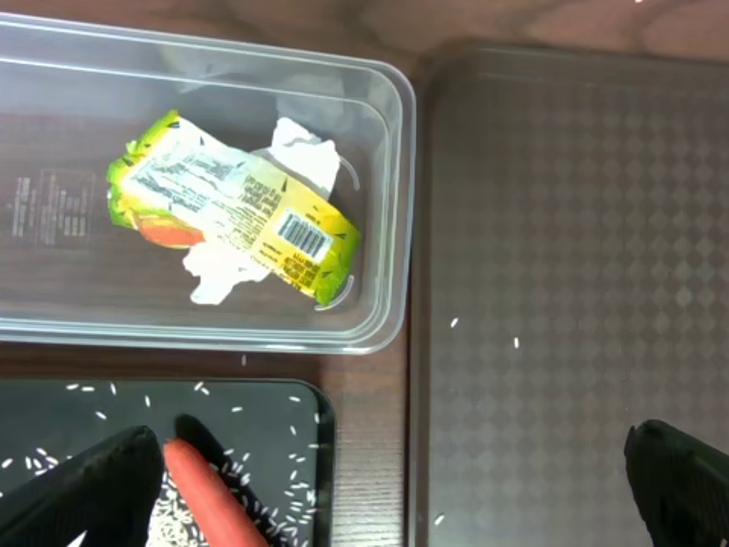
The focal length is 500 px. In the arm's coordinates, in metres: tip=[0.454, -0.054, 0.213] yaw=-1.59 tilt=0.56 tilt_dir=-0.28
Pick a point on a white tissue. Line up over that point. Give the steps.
White tissue: at (217, 263)
Going straight down, the gripper lands at: (338, 354)
Error right in the picture ≈ -0.072 m
Error up in the picture ≈ 0.054 m
Picture right, in the arm's axes = (cos(yaw), sin(yaw)) = (cos(-1.59), sin(-1.59)) = (-0.019, -1.000)
Picture up, in the arm's axes = (-sin(yaw), cos(yaw)) = (1.000, -0.019)
Move = error right × picture right + error up × picture up = -0.072 × (-0.019, -1.000) + 0.054 × (1.000, -0.019) = (0.055, 0.071) m
Goal = tip + move = (0.454, -0.054) + (0.055, 0.071) = (0.509, 0.017) m
Length of the move = √(0.055² + 0.071²) = 0.090 m
Already lined up (within 0.02 m)? 0.090 ≥ 0.02, so no
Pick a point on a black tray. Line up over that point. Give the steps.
Black tray: at (623, 278)
Going straight down, the gripper lands at: (338, 354)
Error right in the picture ≈ 0.193 m
Error up in the picture ≈ 0.051 m
Picture right, in the arm's axes = (cos(yaw), sin(yaw)) = (cos(-1.59), sin(-1.59)) = (-0.019, -1.000)
Picture up, in the arm's axes = (-sin(yaw), cos(yaw)) = (1.000, -0.019)
Move = error right × picture right + error up × picture up = 0.193 × (-0.019, -1.000) + 0.051 × (1.000, -0.019) = (0.047, -0.194) m
Goal = tip + move = (0.454, -0.054) + (0.047, -0.194) = (0.501, -0.248) m
Length of the move = √(0.047² + (-0.194)²) = 0.200 m
Already lined up (within 0.02 m)? 0.200 ≥ 0.02, so no
